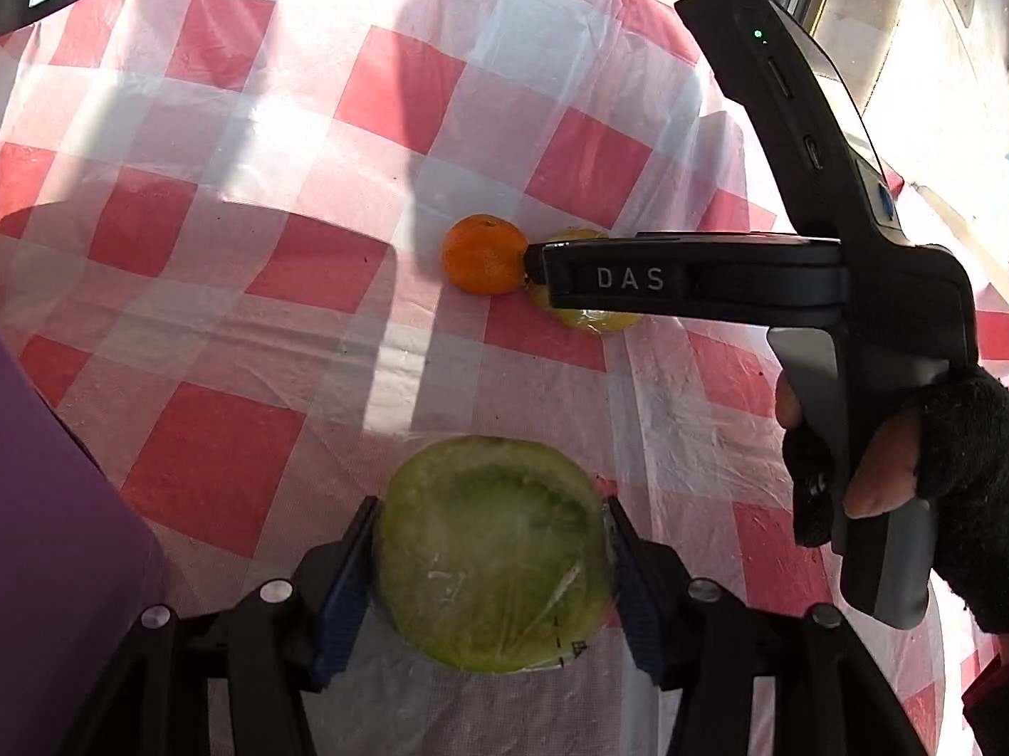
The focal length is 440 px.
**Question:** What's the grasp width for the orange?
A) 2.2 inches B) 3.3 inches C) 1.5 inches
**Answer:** C

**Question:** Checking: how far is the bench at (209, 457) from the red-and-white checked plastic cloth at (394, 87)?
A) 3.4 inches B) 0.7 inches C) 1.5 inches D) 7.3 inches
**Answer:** D

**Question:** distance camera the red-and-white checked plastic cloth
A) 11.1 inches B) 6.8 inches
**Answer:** B

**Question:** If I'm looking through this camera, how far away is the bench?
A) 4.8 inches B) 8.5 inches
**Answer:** A

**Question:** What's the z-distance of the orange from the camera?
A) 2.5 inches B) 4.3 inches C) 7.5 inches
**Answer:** C

